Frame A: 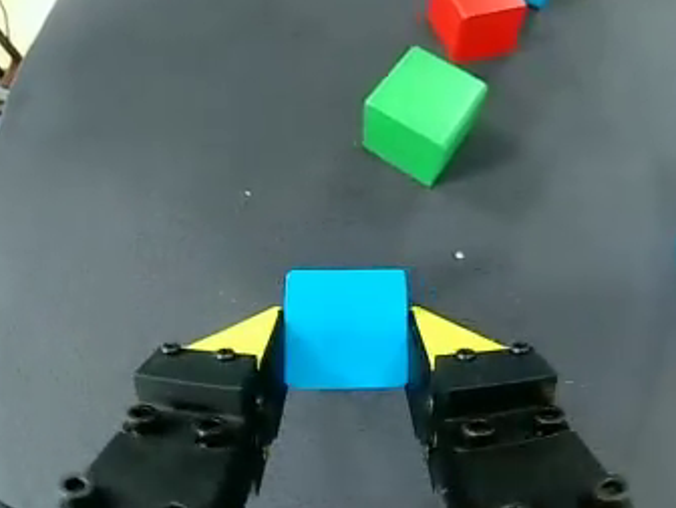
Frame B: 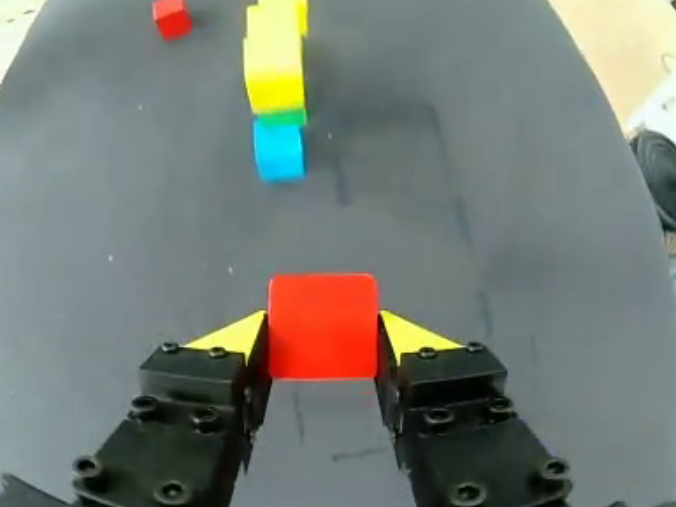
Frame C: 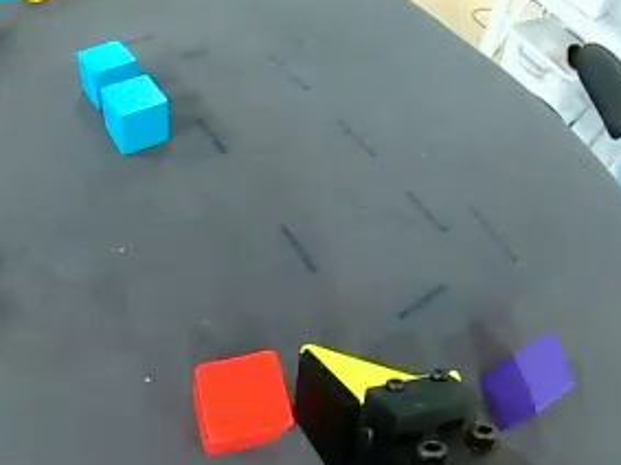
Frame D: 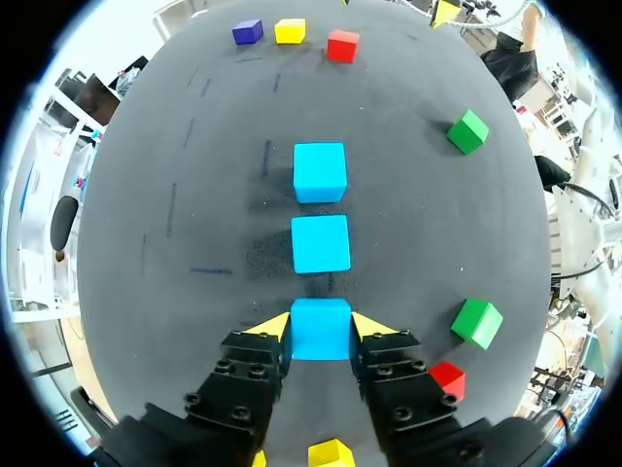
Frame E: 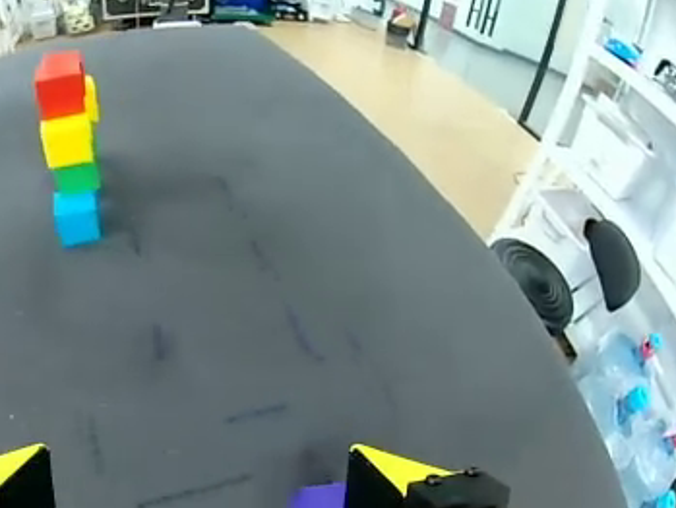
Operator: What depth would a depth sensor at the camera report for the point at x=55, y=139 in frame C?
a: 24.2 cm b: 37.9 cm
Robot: a
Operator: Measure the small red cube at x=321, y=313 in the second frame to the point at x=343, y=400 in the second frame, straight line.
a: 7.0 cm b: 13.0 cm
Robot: b
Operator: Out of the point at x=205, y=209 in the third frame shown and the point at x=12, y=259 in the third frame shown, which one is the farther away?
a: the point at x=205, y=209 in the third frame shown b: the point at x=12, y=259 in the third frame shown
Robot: a
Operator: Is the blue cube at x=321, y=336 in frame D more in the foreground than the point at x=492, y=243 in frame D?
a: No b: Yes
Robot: b
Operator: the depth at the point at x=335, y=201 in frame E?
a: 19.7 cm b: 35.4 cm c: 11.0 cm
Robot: b
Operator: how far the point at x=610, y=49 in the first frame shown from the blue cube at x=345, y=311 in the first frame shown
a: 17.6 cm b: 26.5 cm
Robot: a
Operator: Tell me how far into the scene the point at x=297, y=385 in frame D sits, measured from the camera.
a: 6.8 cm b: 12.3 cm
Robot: b
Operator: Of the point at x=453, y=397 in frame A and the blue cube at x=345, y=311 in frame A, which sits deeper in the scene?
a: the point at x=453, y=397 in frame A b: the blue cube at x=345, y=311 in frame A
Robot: b
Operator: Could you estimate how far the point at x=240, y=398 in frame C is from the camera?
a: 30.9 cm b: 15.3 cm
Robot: b
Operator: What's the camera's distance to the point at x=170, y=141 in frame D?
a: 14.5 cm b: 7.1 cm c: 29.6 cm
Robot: a
